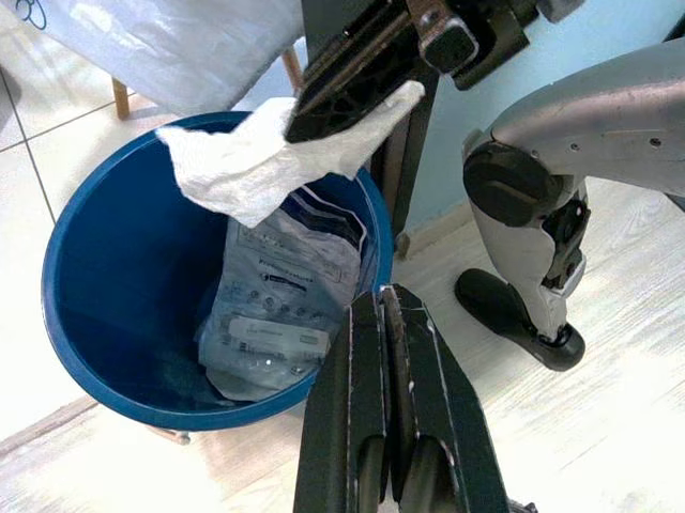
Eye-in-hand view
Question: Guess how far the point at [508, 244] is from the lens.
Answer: It's 0.410 m away.

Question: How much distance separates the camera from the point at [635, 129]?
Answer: Maybe 0.242 m.

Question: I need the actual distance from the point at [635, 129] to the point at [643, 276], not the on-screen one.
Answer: About 0.538 m.

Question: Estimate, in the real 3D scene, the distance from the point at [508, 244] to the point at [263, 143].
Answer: Roughly 0.278 m in a straight line.

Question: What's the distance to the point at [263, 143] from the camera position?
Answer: About 0.217 m from the camera.

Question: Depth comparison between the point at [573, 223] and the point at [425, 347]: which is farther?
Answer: The point at [573, 223], it's more distant.

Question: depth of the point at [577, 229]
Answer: About 0.378 m from the camera.

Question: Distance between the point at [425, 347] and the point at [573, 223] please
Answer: Somewhere around 0.353 m.

